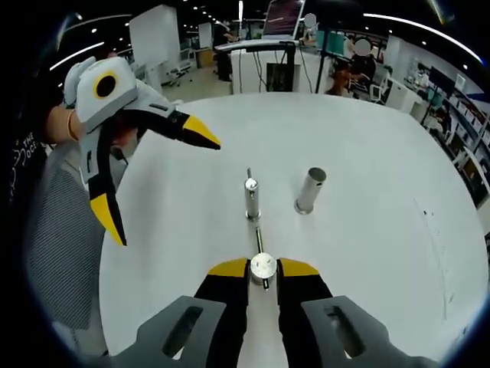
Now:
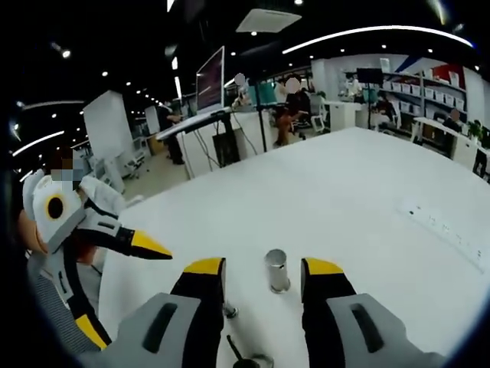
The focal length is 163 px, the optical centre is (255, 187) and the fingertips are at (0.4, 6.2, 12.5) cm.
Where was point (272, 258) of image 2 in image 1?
[312, 174]
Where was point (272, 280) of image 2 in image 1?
[299, 198]
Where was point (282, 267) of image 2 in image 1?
[319, 185]
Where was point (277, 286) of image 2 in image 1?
[302, 206]
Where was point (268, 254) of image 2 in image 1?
[309, 171]
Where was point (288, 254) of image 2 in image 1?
[326, 176]
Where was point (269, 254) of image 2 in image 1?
[310, 171]
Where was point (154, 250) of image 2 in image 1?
[204, 136]
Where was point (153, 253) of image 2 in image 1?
[202, 139]
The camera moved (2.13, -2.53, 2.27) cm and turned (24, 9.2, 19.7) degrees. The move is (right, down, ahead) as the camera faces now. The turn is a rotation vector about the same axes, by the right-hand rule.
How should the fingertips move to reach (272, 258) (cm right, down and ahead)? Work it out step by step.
Same point in image 1: (312, 174)
Lens distortion: too large to triangulate
Estimated depth ≈ 13.5 cm
Right of the camera ≈ 1.5 cm
Down from the camera ≈ 6.3 cm
Offset = (right, down, depth) - fingertips = (1.5, 6.3, 13.5) - (0.4, 6.2, 12.5) = (1.1, 0.1, 1.0) cm
If I closed now, would that point be between the fingertips? maybe
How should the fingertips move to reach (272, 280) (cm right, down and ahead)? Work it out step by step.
Same point in image 1: (299, 198)
Lens distortion: too large to triangulate
Estimated depth ≈ 15.1 cm
Right of the camera ≈ 1.8 cm
Down from the camera ≈ 9.9 cm
Offset = (right, down, depth) - fingertips = (1.8, 9.9, 15.1) - (0.4, 6.2, 12.5) = (1.4, 3.7, 2.6) cm
If I closed now, would that point be between the fingertips? no
